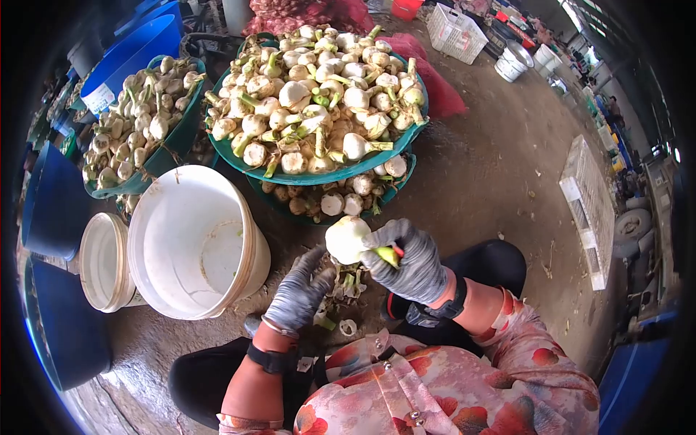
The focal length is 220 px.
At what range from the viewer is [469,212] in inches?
33.97

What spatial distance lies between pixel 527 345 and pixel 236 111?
2.126ft

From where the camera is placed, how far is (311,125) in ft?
1.323

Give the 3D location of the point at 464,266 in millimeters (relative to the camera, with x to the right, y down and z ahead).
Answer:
(227, 88, 394)

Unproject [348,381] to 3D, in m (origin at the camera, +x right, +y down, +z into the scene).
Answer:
(-0.002, 0.214, 0.242)

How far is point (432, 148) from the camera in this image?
90.0 centimetres

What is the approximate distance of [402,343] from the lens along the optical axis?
36.3 cm

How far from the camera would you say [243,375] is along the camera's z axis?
0.241m

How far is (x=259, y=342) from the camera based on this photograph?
10.40 inches

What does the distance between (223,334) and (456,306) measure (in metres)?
0.718

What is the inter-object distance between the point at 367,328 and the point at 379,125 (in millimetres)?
617

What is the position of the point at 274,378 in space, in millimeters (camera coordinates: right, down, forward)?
(-109, 229, 253)

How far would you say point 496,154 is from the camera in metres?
0.991

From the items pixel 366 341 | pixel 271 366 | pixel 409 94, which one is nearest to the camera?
pixel 271 366

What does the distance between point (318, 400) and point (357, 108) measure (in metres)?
0.503

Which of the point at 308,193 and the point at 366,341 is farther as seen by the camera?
the point at 308,193

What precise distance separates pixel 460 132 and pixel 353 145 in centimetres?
85.7

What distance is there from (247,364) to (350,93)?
1.688 ft

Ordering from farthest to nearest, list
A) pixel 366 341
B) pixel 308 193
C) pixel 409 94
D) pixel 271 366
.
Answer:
pixel 308 193, pixel 409 94, pixel 366 341, pixel 271 366

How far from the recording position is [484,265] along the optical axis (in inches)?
14.16

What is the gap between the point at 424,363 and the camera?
0.775 feet

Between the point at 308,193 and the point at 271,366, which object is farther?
the point at 308,193
